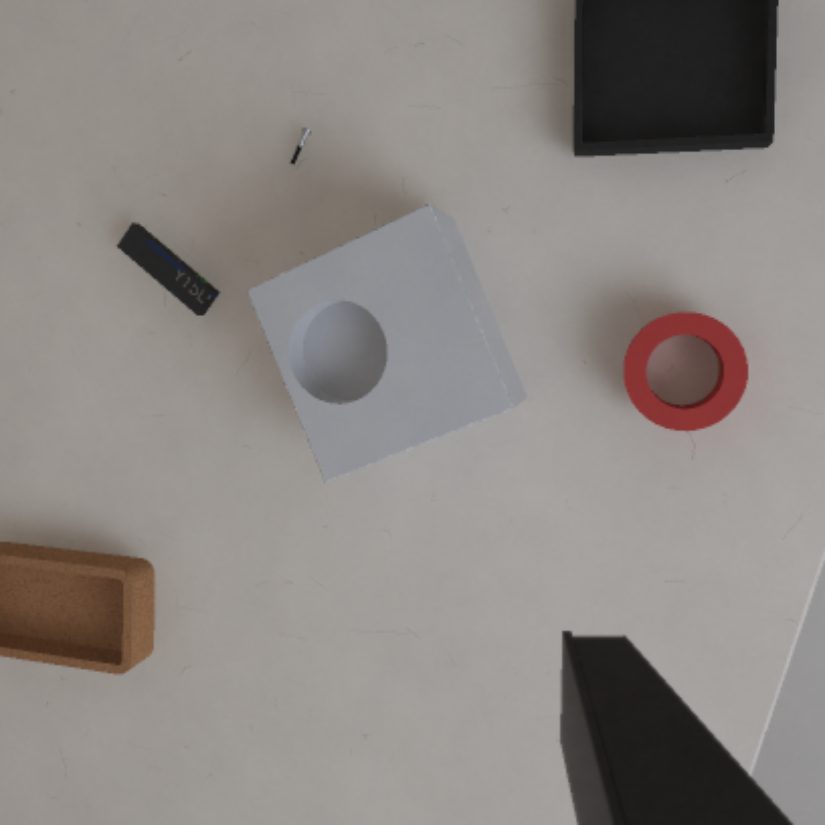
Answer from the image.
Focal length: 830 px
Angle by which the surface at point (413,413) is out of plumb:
90°
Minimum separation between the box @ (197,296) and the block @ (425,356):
3.8 centimetres
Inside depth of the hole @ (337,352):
1.7 centimetres
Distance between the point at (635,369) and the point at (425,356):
9.2 centimetres
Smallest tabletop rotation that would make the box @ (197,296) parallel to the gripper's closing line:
39°
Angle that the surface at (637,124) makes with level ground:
0°
